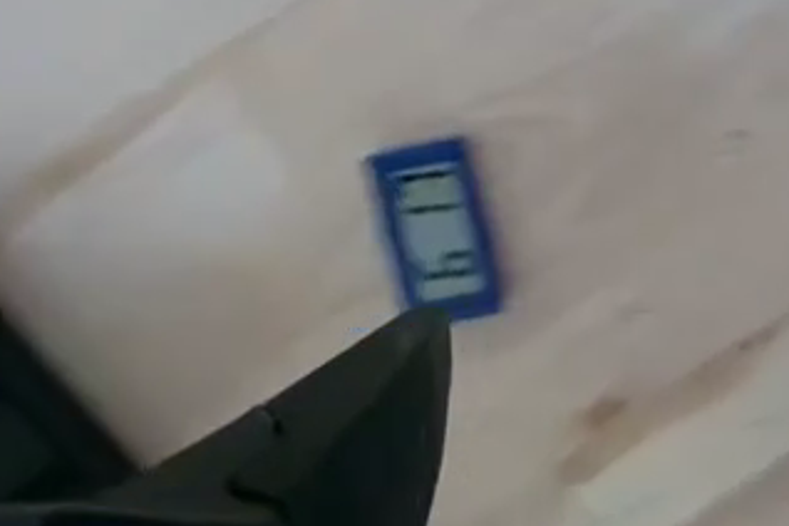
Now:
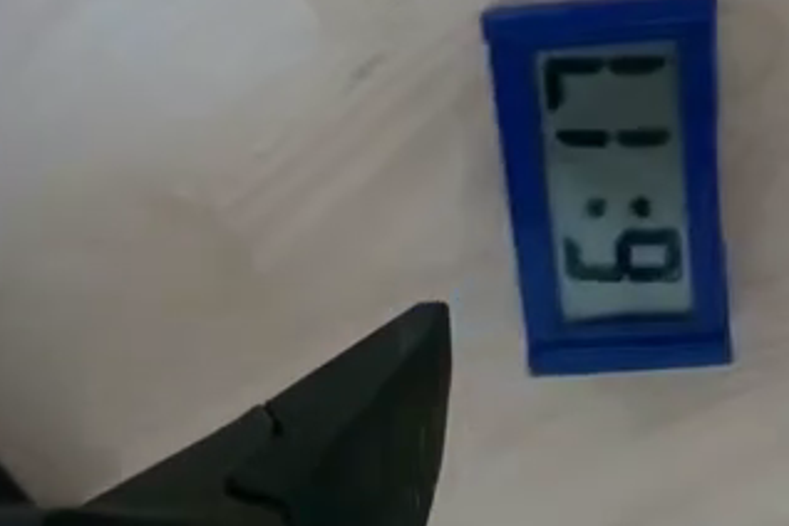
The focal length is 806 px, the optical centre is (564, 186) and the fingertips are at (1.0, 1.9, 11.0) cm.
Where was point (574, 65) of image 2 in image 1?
[408, 178]
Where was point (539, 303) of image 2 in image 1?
[410, 295]
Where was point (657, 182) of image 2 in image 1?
[456, 227]
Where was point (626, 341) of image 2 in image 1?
[451, 307]
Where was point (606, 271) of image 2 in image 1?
[439, 274]
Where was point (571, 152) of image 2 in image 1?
[414, 218]
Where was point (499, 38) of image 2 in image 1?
[370, 168]
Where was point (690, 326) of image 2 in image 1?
[480, 298]
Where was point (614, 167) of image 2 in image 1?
[434, 222]
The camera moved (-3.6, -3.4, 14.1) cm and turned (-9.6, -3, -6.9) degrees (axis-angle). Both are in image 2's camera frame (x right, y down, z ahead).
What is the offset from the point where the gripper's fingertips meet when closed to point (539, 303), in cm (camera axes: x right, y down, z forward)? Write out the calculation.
Same point in image 1: (410, 295)
Lens distortion: small
Without the rotation = (410, 295) rotated by (9.6, 3, 6.9) degrees = (451, 143)
Shift in y = 143 - 303 = -160 px
Pixels from centre = 143 - 186 = -43 px
Depth = (focal length · move down - pixels from centre · move ahead) / shift = (806 · (-3.4) - (-43) · 14.1) / (-160) = (-2740.4 - (-606.3)) / (-160) = -2134.1 / (-160) = 13.3 cm
Right of the camera = (x - centre x) · depth / focal length = (539 - 564) · 13.3 / 806 = -0.4 cm
Down from the camera = (y - centre y) · depth / focal length = (303 - 186) · 13.3 / 806 = 1.9 cm
Offset = (right, down, depth) - fingertips = (-0.4, 1.9, 13.3) - (1.0, 1.9, 11.0) = (-1.4, 0.0, 2.3) cm
Is that point where the fingertips would close? no
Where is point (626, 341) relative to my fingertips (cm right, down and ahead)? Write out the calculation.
Same point in image 1: (451, 307)
Lens distortion: small
Without the rotation = (451, 307) rotated by (9.6, 3, 6.9) degrees = (489, 159)
Shift in y = 159 - 341 = -182 px
Pixels from centre = 159 - 186 = -27 px
Depth = (focal length · move down - pixels from centre · move ahead) / shift = (806 · (-3.4) - (-27) · 14.1) / (-182) = (-2740.4 - (-380.7)) / (-182) = -2359.7 / (-182) = 13.0 cm
Right of the camera = (x - centre x) · depth / focal length = (626 - 564) · 13.0 / 806 = 1.0 cm
Down from the camera = (y - centre y) · depth / focal length = (341 - 186) · 13.0 / 806 = 2.5 cm
Offset = (right, down, depth) - fingertips = (1.0, 2.5, 13.0) - (1.0, 1.9, 11.0) = (0.0, 0.6, 2.0) cm
Is that point where the fingertips would close? no
